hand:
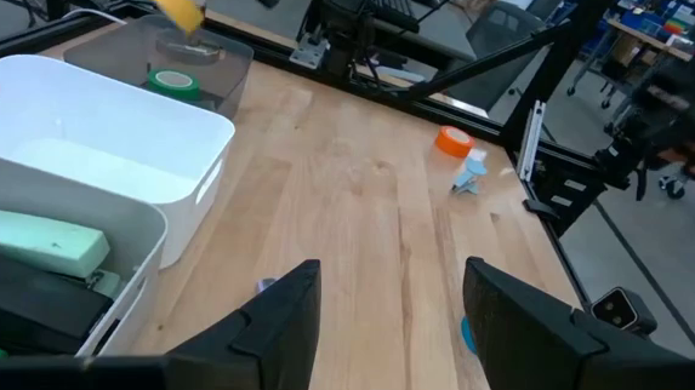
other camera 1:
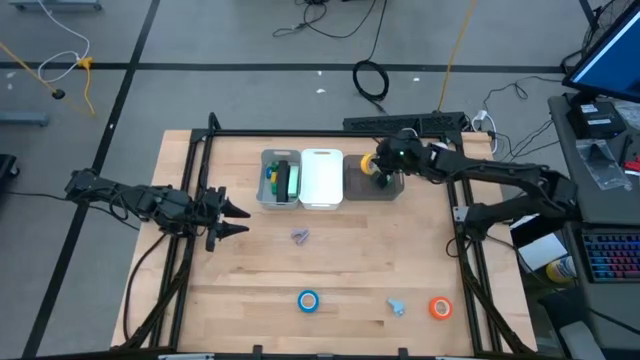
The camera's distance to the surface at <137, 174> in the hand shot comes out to 15.0 in.
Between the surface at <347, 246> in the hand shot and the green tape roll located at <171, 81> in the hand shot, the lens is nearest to the surface at <347, 246> in the hand shot.
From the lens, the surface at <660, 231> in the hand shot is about 110.5 in away.
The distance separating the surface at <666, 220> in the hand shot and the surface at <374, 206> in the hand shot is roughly 140.7 in.
